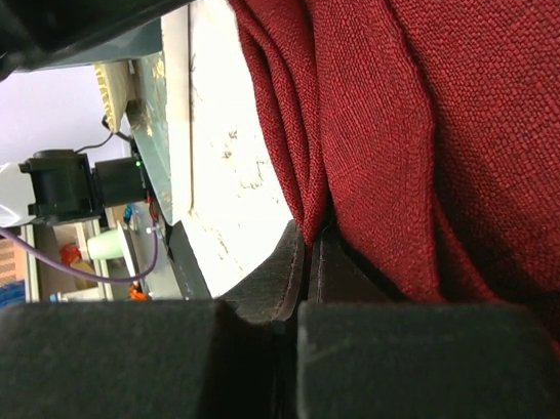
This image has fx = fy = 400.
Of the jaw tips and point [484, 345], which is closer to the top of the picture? The jaw tips are closer to the top edge than point [484, 345].
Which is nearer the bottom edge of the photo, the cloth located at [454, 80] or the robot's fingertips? The robot's fingertips are closer to the bottom edge than the cloth located at [454, 80].
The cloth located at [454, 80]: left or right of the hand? Going by the photo, right.
